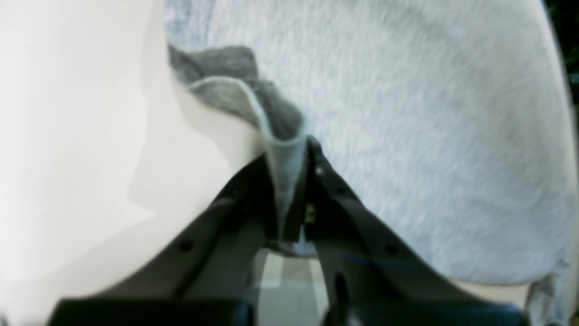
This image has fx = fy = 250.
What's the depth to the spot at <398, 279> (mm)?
Its depth is about 54 millimeters.

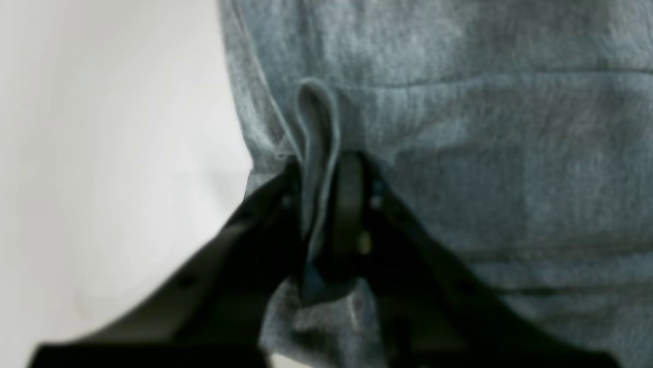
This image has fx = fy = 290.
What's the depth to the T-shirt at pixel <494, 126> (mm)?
Its depth is about 118 millimeters.

